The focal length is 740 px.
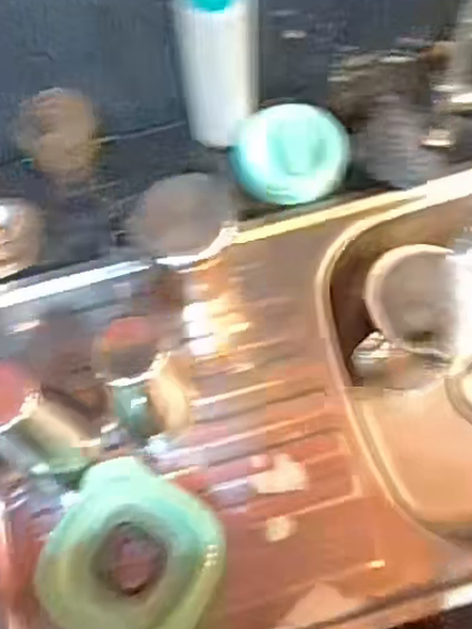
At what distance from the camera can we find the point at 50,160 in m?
0.728

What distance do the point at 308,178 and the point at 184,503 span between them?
0.357 metres

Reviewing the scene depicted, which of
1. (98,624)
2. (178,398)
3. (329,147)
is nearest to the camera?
(98,624)

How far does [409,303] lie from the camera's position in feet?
2.357

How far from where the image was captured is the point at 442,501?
699 millimetres

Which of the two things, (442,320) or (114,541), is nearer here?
(114,541)

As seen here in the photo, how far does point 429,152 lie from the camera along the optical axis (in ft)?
2.530

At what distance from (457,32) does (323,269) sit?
25.6 centimetres

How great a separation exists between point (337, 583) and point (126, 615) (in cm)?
17.6

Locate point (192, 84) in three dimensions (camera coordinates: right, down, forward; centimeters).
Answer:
(-4.2, -21.9, 72.4)

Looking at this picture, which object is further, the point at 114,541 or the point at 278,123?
the point at 278,123

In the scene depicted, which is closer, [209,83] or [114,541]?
[114,541]

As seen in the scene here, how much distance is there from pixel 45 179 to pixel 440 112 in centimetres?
39.8

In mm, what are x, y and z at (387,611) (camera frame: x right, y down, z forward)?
(122, 240, 587)

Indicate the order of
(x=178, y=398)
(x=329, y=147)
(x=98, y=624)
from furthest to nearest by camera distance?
1. (x=329, y=147)
2. (x=178, y=398)
3. (x=98, y=624)

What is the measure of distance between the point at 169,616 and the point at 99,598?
0.057m

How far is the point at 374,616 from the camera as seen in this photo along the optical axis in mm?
586

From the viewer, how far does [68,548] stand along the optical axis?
0.579 m

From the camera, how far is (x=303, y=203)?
776 millimetres

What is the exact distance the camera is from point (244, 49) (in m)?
0.692

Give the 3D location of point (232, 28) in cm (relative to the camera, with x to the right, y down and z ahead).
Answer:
(-0.3, -25.1, 66.6)

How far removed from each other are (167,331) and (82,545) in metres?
0.247

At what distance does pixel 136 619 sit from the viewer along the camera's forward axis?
0.573 metres
